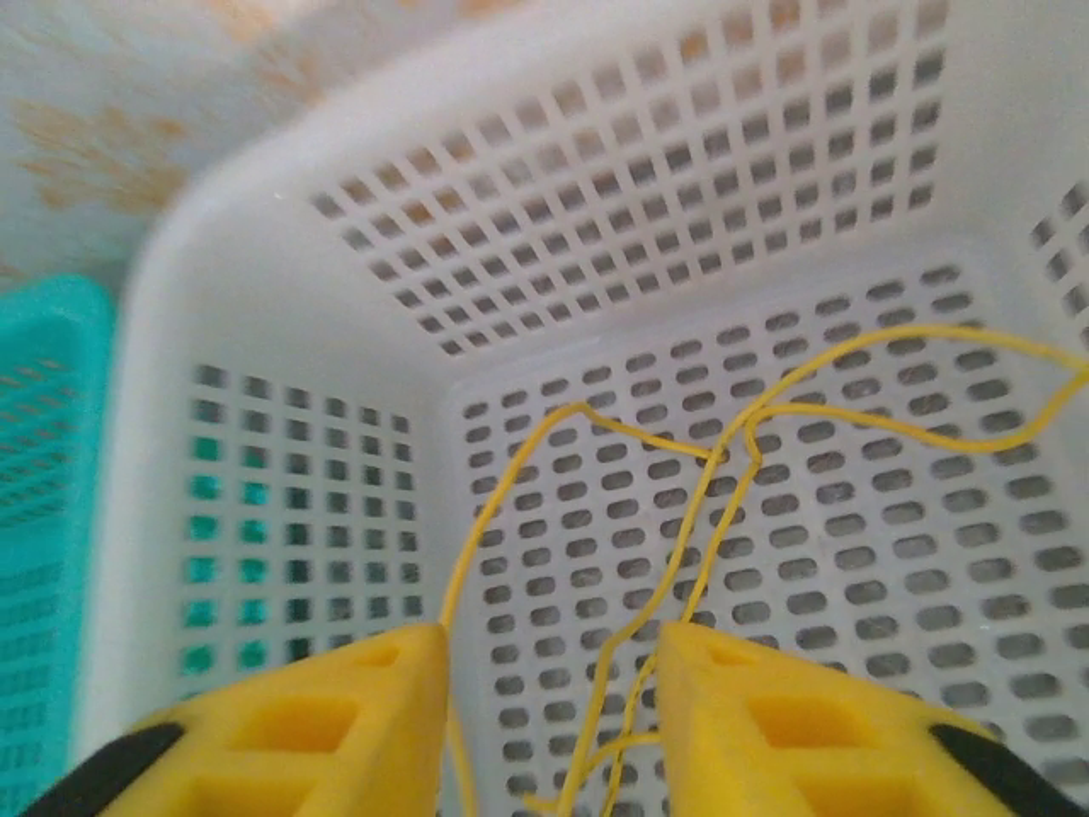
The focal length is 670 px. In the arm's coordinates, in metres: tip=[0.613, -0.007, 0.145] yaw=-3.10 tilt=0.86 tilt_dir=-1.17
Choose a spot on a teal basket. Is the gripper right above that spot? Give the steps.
Teal basket: at (55, 322)
Spot straight below the gripper: (704, 644)
Offset right in the picture ≈ -0.159 m
Offset up in the picture ≈ 0.088 m
Picture right, in the arm's axes = (cos(yaw), sin(yaw)) = (cos(-3.10), sin(-3.10)) = (-0.999, -0.042)
Picture up, in the arm's axes = (-sin(yaw), cos(yaw)) = (0.042, -0.999)
Move = offset right * picture right + offset up * picture up = -0.159 * (-0.999, -0.042) + 0.088 * (0.042, -0.999) = (0.163, -0.081) m
Goal = tip + move = (0.613, -0.007) + (0.163, -0.081) = (0.776, -0.088) m
Length of the move = sqrt(0.163^2 + (-0.081)^2) = 0.182 m
Lined up (within 0.02 m)? 0.182 >= 0.02, so no
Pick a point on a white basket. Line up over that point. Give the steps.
White basket: at (621, 205)
Spot straight below the gripper: (704, 644)
Offset right in the picture ≈ -0.005 m
Offset up in the picture ≈ 0.119 m
Picture right, in the arm's axes = (cos(yaw), sin(yaw)) = (cos(-3.10), sin(-3.10)) = (-0.999, -0.042)
Picture up, in the arm's axes = (-sin(yaw), cos(yaw)) = (0.042, -0.999)
Move = offset right * picture right + offset up * picture up = -0.005 * (-0.999, -0.042) + 0.119 * (0.042, -0.999) = (0.010, -0.119) m
Goal = tip + move = (0.613, -0.007) + (0.010, -0.119) = (0.623, -0.126) m
Length of the move = sqrt(0.010^2 + (-0.119)^2) = 0.119 m
Already lined up (within 0.02 m)? 0.119 >= 0.02, so no
